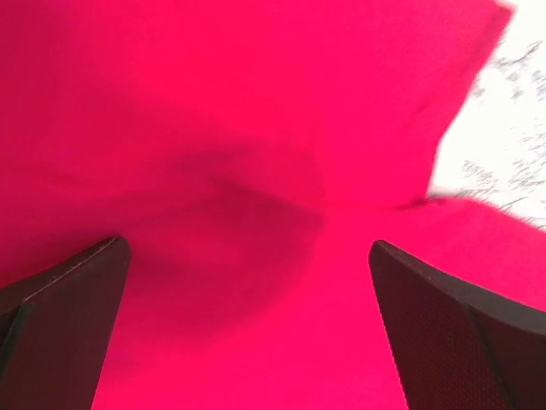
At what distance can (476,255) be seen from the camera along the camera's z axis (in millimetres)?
234

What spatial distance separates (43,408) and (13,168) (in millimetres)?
74

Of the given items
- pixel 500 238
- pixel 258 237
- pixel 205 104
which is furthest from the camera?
pixel 500 238

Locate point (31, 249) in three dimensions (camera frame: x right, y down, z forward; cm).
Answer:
(-8.3, 1.5, 13.6)

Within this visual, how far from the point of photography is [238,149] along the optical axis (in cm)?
15.6

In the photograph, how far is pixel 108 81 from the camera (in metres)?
0.131

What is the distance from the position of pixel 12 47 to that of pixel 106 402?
13.3cm

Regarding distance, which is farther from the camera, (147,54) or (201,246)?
(201,246)

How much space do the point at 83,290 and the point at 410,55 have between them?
0.519 feet

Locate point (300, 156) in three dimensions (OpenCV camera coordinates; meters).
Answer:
(0.011, -0.020, 0.170)

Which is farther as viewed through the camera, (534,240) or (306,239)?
(534,240)

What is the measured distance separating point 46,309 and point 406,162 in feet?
0.528

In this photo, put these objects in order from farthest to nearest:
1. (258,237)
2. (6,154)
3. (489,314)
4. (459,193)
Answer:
(459,193) → (258,237) → (6,154) → (489,314)

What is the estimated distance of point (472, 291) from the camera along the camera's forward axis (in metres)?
0.098

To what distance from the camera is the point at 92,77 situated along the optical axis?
0.422 ft

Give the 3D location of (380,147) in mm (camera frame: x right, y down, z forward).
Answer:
(48, -26, 187)

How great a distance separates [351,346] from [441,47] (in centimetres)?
14.6

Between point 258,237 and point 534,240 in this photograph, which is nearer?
point 258,237

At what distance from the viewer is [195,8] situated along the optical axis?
138 mm

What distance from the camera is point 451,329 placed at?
92 millimetres

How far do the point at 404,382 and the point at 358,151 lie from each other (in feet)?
0.319

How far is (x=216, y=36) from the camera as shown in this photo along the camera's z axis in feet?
0.471

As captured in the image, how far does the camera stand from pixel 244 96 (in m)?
0.153
